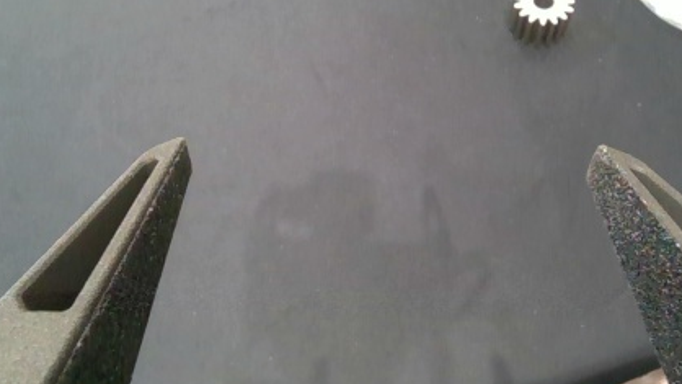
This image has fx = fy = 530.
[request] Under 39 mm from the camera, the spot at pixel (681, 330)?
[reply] no
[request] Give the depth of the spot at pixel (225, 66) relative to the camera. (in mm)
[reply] 412 mm
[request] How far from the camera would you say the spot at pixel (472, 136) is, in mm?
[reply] 368 mm
